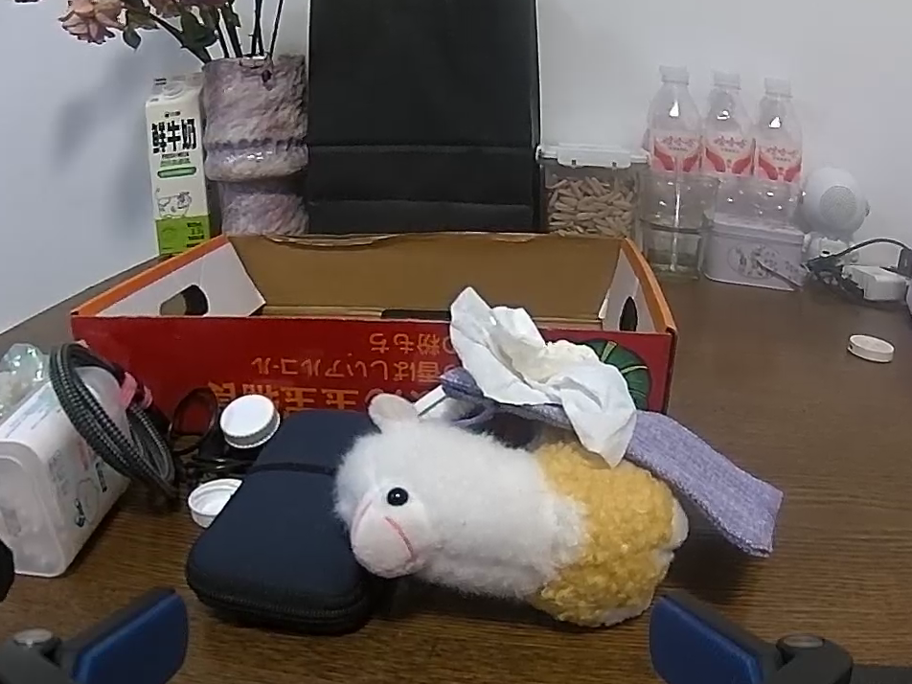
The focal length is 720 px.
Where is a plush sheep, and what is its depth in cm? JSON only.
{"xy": [565, 532], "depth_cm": 22.3}
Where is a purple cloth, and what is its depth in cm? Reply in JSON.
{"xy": [736, 502], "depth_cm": 24.0}
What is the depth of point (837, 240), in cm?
71.3
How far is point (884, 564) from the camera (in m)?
0.267
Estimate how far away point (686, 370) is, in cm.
47.5
